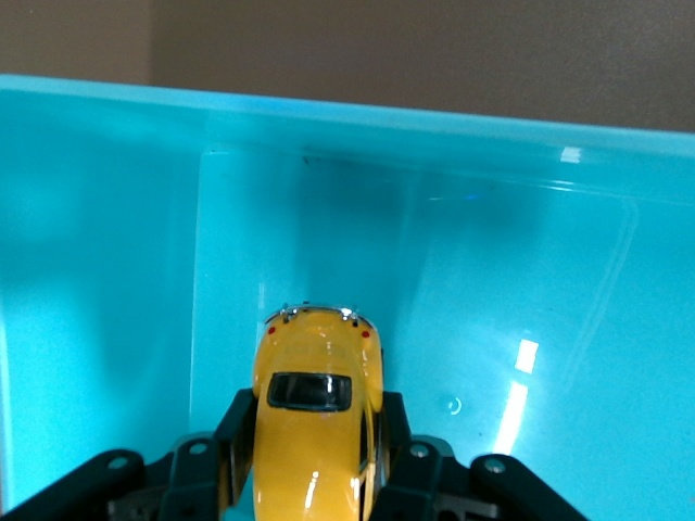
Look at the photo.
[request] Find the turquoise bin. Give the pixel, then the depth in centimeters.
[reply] (434,216), 19.3 centimetres
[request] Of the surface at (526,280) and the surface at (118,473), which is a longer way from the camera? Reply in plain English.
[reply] The more distant is the surface at (526,280).
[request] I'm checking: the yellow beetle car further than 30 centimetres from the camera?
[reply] no
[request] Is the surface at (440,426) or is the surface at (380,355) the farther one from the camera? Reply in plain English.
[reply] It would be the surface at (440,426).
